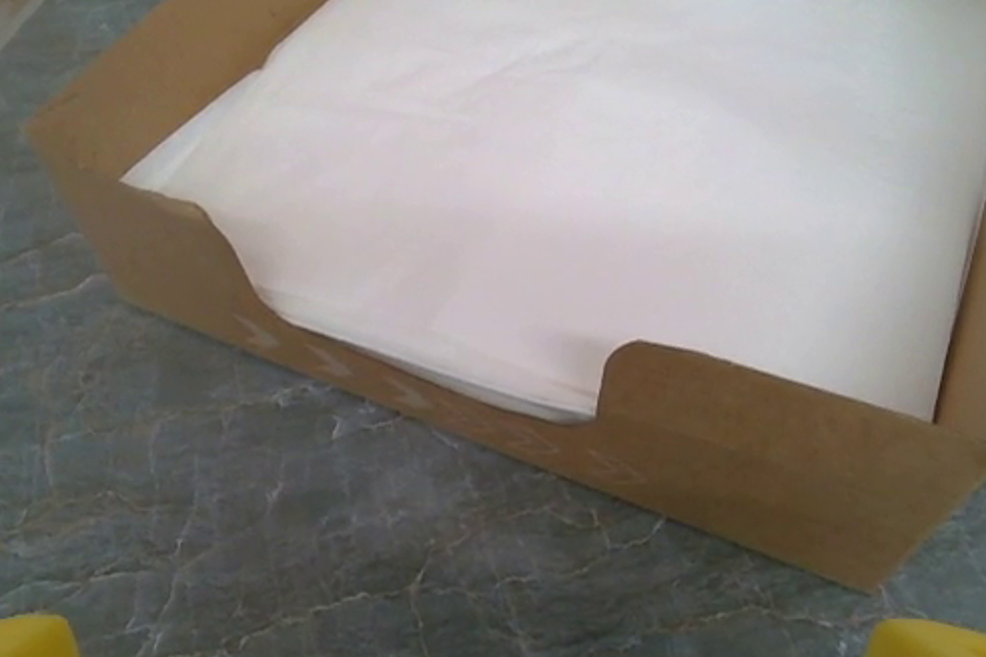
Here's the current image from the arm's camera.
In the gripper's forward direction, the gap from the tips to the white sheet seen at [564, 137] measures 0.144 metres.
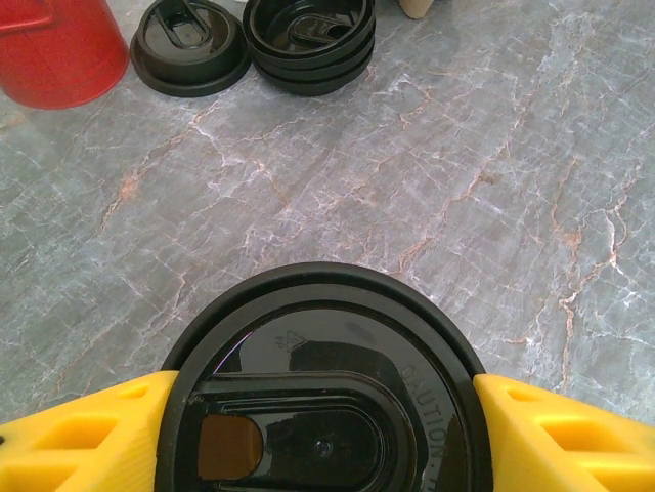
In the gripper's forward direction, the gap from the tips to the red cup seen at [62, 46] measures 0.201 metres.
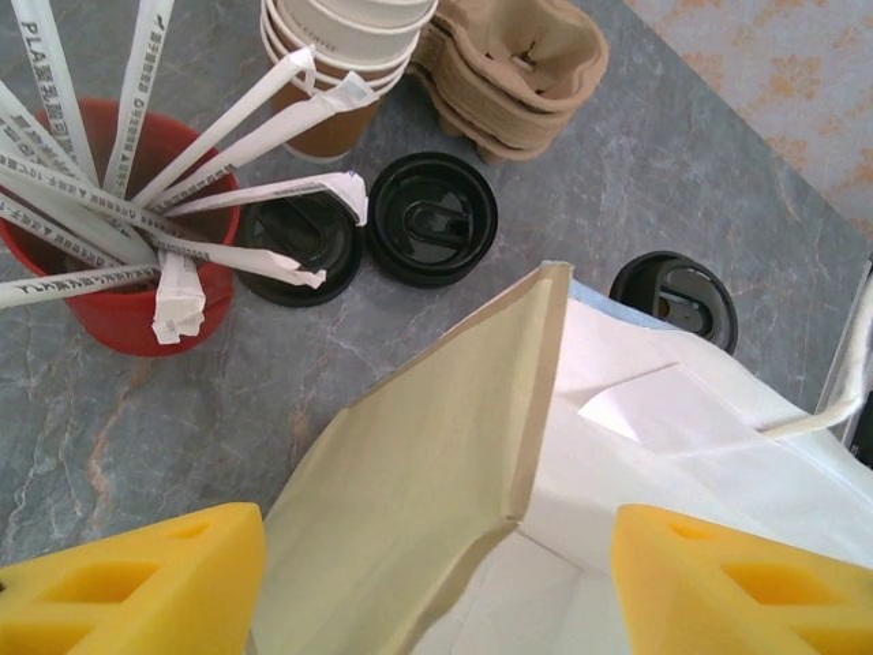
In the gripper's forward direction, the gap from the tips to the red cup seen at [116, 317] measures 0.152 metres.
